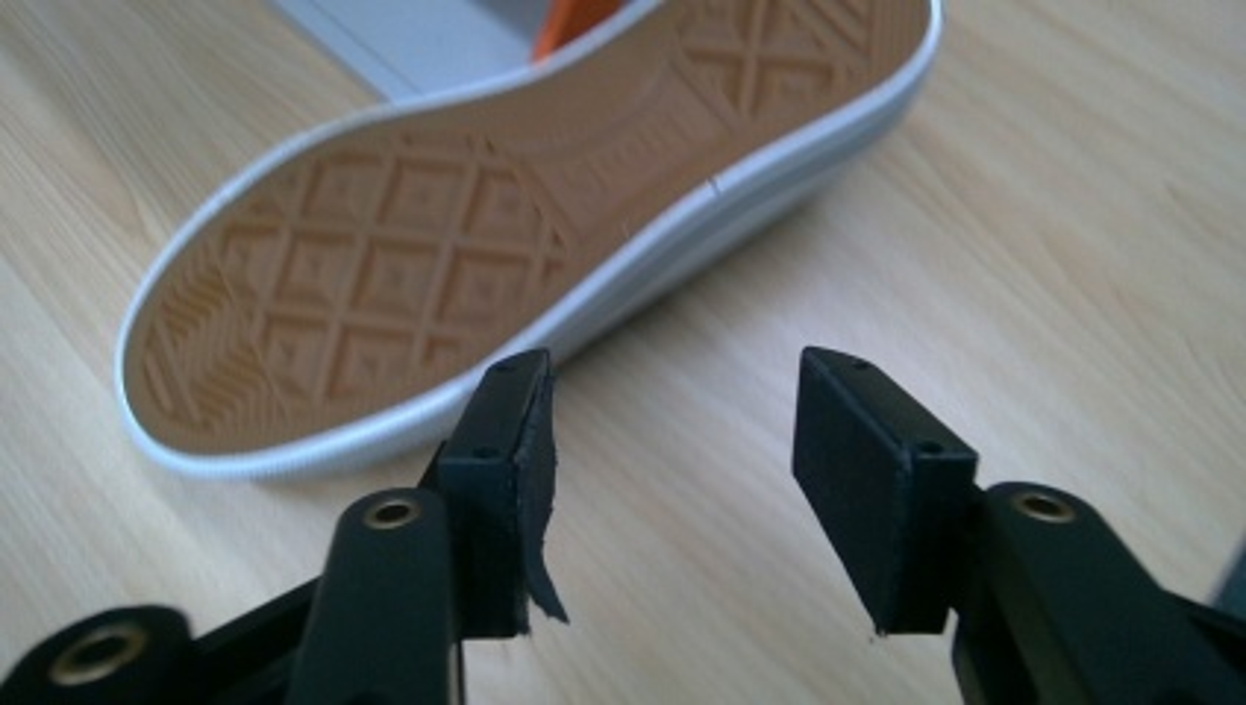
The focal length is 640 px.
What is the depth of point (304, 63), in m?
0.26
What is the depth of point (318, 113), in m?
0.25
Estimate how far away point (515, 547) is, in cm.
7.4
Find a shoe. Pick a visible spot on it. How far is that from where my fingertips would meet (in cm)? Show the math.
Where the fingertips would meet: at (672, 389), depth ~ 11.2 cm
Shoe: at (456, 227), depth ~ 16.8 cm
Ahead = object depth - fingertip depth = 16.8 - 11.2 = 5.6 cm
Right of the fingertips ~ -5.2 cm
Down from the fingertips ~ -3.9 cm
Straight-line distance = sqrt(ahead**2 + right**2 + down**2) = sqrt(5.6**2 + (-5.2)**2 + (-3.9)**2) = 8.6 cm
